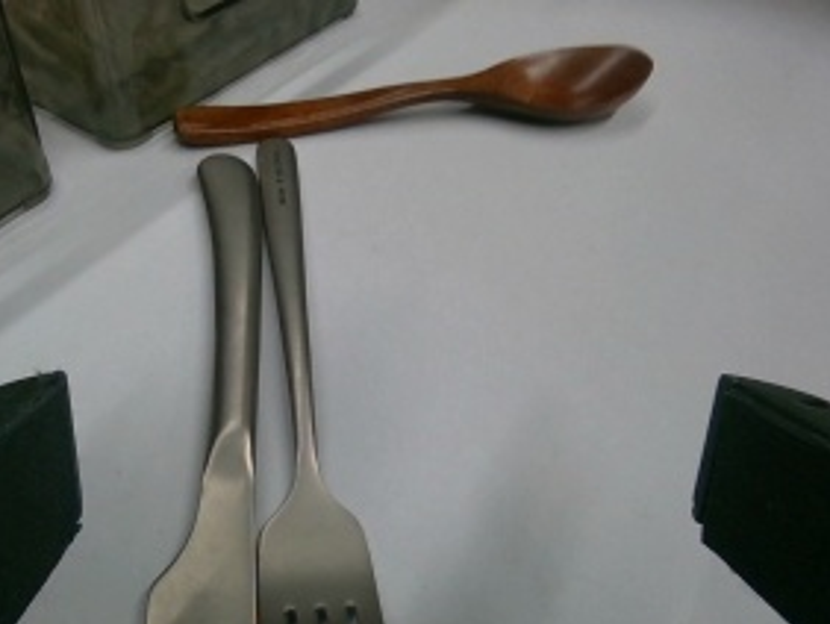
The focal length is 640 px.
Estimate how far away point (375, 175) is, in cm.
21.7
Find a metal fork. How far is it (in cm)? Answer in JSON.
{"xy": [319, 584], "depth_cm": 12.8}
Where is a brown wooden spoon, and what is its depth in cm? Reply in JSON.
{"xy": [569, 83], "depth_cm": 23.6}
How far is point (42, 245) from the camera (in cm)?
18.5
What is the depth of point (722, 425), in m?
0.081
